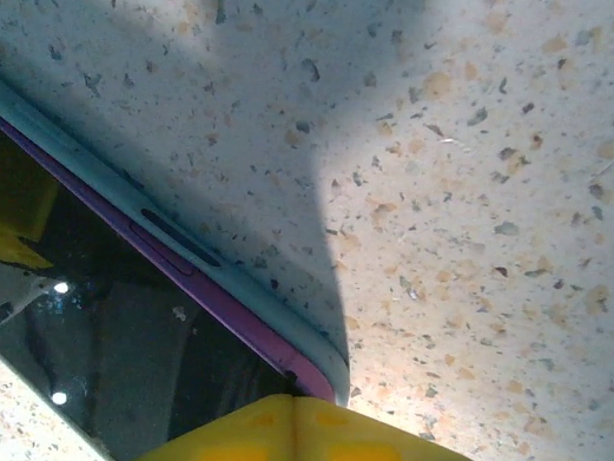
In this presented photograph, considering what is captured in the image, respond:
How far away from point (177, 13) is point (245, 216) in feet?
0.143

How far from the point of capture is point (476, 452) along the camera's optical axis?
0.099m

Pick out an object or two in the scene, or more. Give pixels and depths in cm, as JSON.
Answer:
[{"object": "pale case", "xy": [279, 309], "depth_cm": 10.1}]

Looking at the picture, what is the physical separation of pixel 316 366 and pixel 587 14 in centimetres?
7.6

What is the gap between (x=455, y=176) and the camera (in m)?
0.085

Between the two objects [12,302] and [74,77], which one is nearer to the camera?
[74,77]

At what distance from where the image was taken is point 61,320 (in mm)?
127

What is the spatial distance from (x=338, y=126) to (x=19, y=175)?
8.4cm

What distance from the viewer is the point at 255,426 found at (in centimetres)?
7.5

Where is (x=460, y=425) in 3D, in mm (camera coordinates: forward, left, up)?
(99, -33, -42)

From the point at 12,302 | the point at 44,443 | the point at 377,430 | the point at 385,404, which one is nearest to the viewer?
the point at 377,430

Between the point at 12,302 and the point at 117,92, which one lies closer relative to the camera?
the point at 117,92

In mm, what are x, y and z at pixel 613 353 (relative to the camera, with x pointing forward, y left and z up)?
(84, -56, -22)

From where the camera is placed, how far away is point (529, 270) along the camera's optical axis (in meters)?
0.085

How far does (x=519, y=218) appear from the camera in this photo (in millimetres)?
83

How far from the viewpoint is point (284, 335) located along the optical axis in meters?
0.096

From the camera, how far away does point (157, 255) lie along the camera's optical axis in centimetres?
9.9

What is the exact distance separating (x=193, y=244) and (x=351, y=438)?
0.055 metres
